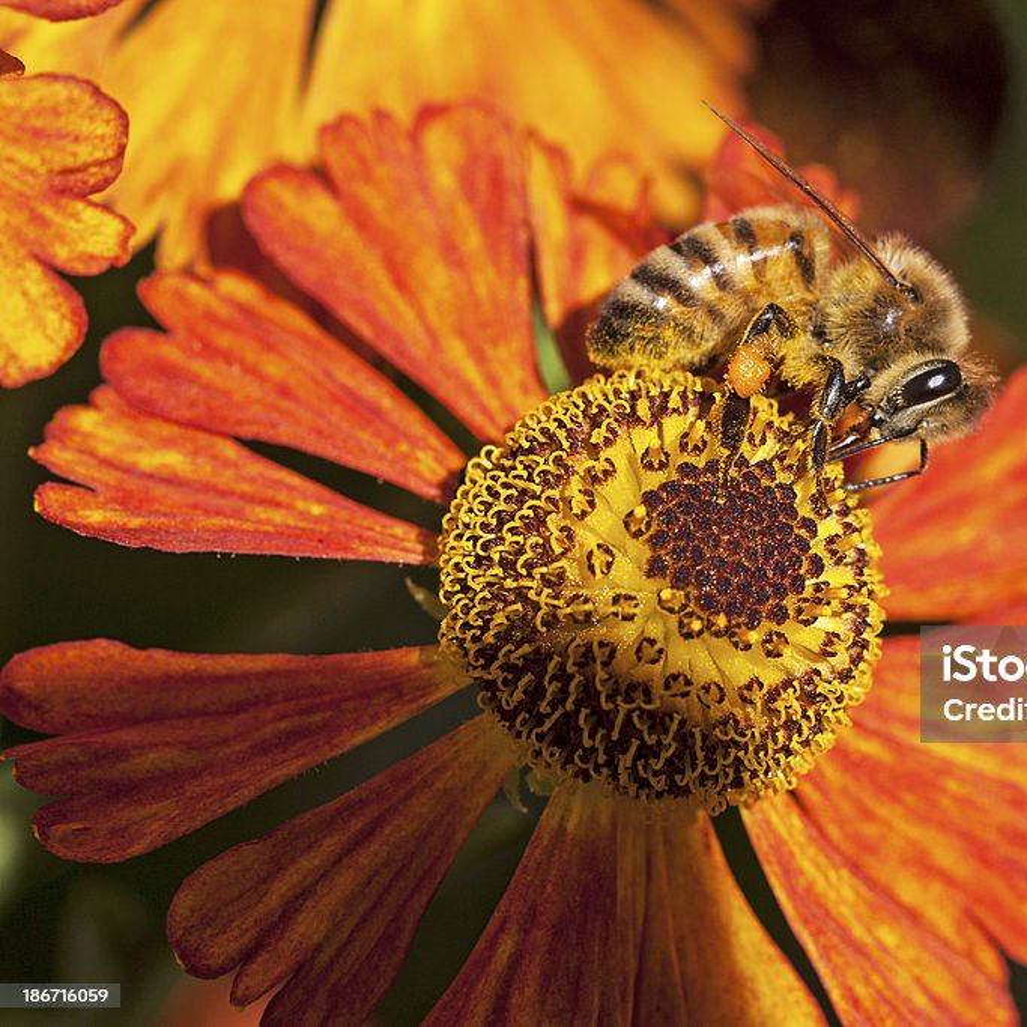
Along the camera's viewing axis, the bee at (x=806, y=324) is 7.9 centimeters out.
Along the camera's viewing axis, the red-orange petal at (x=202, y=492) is 7.5 centimeters out.
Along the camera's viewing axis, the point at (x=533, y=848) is 7.6 centimeters out.
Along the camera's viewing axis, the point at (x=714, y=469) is 7.7 centimeters out.
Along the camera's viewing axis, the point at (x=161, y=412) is 7.5 centimeters out.
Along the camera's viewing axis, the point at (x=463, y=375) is 8.0 centimeters out.
